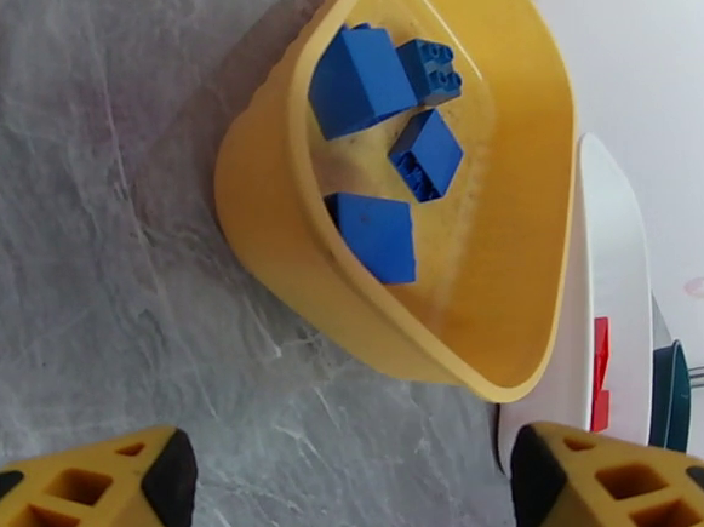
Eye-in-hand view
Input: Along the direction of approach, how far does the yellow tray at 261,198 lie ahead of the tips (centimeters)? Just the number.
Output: 7.2
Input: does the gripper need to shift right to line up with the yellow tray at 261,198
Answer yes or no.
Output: No.
